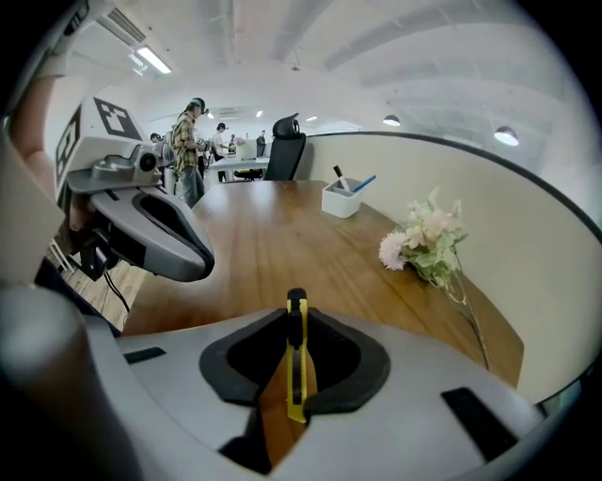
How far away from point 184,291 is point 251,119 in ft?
16.706

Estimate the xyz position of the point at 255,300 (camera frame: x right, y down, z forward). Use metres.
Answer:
(-0.056, 0.077, 0.160)

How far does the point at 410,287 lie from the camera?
0.186 m

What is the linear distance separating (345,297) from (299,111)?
4.942 meters

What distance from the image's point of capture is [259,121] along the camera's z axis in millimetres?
3523

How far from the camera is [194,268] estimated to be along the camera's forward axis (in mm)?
84

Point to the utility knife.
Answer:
(297, 377)

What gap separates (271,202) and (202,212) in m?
0.207

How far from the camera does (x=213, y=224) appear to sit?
0.999ft

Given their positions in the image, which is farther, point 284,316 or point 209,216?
point 209,216

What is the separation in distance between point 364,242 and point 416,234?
11.6 cm

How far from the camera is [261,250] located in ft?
0.790

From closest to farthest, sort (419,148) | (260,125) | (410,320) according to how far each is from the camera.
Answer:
(410,320) < (419,148) < (260,125)

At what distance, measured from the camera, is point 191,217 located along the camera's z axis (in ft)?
0.390

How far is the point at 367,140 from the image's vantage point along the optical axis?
18.17 inches

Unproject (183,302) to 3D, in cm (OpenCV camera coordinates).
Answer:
(-14.8, 8.2, 14.0)

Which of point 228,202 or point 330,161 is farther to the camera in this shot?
point 330,161

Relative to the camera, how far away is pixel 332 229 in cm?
32.0
